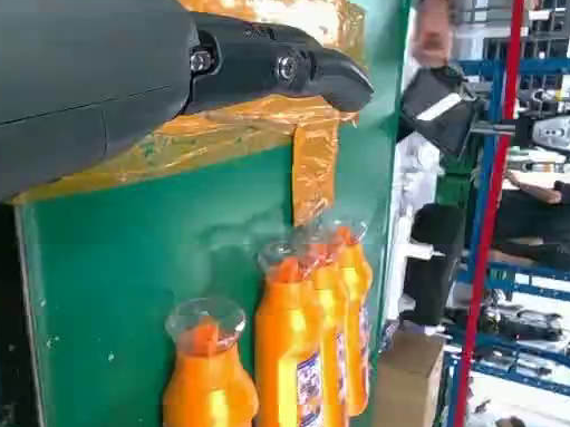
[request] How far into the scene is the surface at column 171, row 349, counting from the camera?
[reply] 16.5in
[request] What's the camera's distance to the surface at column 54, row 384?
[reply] 12.1in
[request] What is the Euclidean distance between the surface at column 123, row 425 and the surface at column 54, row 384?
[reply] 3.6in
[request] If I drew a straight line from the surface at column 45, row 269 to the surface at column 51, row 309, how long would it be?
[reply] 1.1in
